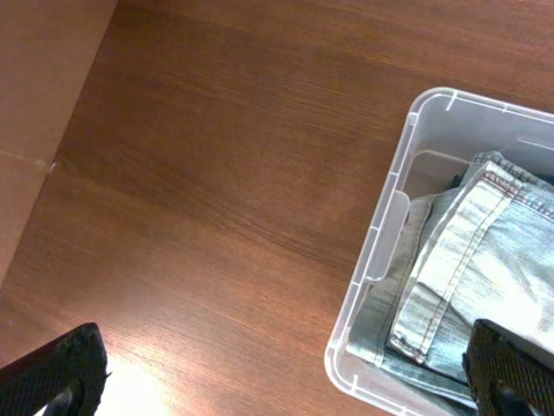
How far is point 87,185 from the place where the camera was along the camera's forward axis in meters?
0.559

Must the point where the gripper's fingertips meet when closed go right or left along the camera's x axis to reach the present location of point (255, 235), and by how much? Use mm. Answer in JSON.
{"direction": "left", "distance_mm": 30}

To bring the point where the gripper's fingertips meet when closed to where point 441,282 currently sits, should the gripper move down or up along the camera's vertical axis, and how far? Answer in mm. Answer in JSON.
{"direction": "down", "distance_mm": 34}

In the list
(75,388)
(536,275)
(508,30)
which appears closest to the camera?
(75,388)

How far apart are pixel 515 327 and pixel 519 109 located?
7.46 inches

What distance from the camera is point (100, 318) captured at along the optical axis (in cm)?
52.3

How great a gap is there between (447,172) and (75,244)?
515 mm

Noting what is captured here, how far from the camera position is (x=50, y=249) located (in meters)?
0.559

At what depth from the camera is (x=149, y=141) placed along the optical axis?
54.4 centimetres

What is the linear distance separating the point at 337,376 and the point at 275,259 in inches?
7.18

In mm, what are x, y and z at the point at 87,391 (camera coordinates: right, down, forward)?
(-44, 43, 88)

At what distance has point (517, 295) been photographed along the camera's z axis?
32.3 centimetres

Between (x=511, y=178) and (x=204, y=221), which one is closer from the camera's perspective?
(x=511, y=178)

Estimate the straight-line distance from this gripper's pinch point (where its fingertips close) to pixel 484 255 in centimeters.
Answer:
30.1

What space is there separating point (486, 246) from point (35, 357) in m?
0.352

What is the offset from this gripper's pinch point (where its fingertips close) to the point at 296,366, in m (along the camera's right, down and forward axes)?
(0.021, 0.158, 0.356)

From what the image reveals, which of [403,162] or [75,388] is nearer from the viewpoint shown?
[75,388]

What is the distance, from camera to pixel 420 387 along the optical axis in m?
0.334

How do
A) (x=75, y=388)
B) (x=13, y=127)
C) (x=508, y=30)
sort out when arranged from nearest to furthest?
(x=75, y=388) → (x=508, y=30) → (x=13, y=127)

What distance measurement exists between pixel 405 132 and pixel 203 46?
0.351 metres

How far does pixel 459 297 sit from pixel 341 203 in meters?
0.182

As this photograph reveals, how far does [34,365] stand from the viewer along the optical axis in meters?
0.072

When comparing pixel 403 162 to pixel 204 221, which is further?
pixel 204 221

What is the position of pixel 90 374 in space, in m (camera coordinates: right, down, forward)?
(-0.044, 0.040, 0.090)

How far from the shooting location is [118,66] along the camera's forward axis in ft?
1.891

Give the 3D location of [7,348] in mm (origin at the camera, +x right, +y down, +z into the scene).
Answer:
(-392, 204, 554)

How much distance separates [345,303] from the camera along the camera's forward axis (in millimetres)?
331
